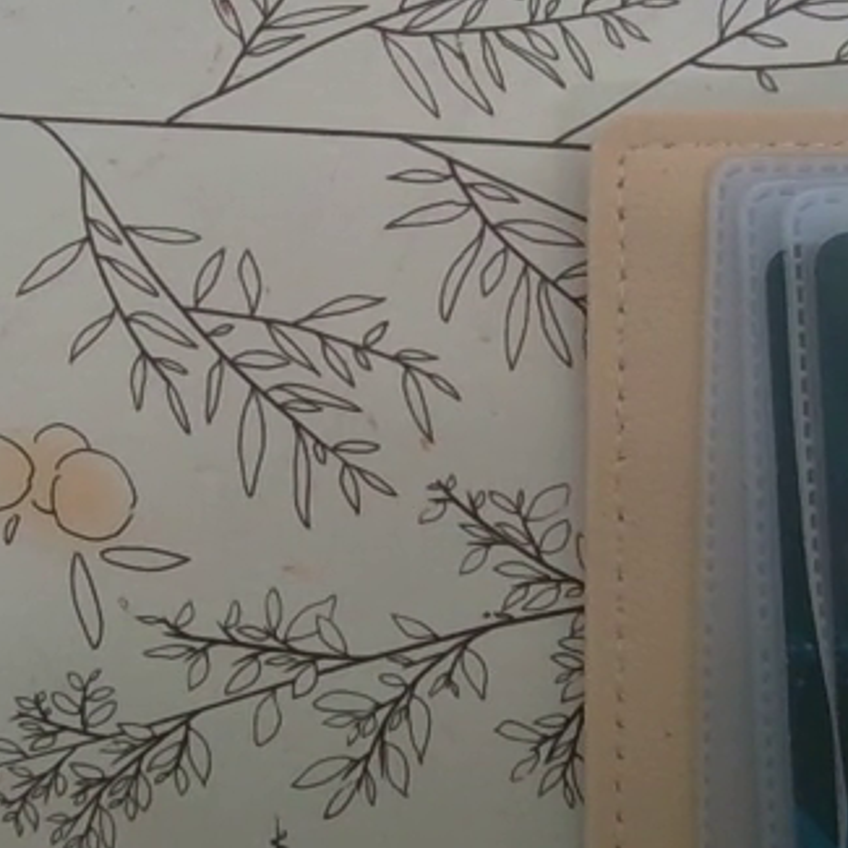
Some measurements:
What lateral correction lines the TCP up with the card holder located at [651, 747]? I need it in inches. Return JSON. Positive means right.
Answer:
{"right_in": 1.1}
I'm the arm. In my wrist camera, how far is the card holder located at [651, 747] above or below where I'm pointing? I need it in inches. Return JSON. Count up as positive.
Answer:
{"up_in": -0.4}
find the forward offset of the card holder located at [651, 747] from the fingertips along the gripper's axis
I need it in inches. Return JSON.
Answer:
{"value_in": 0.3}
